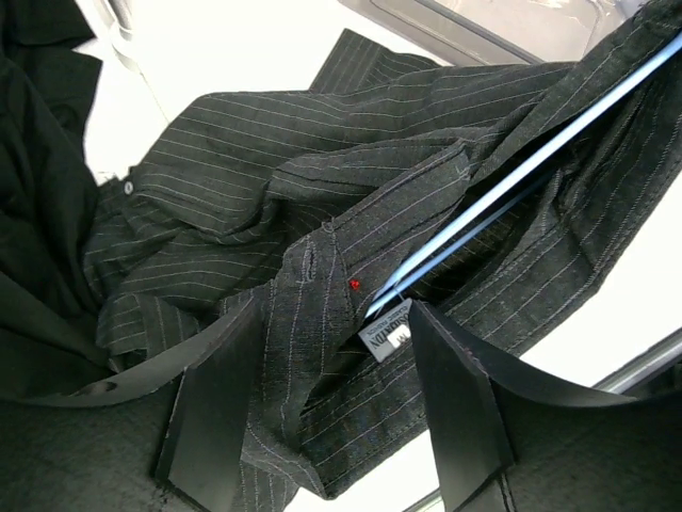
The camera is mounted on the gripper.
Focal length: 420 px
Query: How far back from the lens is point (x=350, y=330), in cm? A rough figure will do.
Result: 15 cm
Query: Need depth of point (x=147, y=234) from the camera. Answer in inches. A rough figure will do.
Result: 14 in
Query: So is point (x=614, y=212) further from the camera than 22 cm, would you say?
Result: No
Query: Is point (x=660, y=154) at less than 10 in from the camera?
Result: Yes
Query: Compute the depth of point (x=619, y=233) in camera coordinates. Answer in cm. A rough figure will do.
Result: 16 cm
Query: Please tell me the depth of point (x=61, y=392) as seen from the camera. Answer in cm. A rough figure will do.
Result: 25 cm
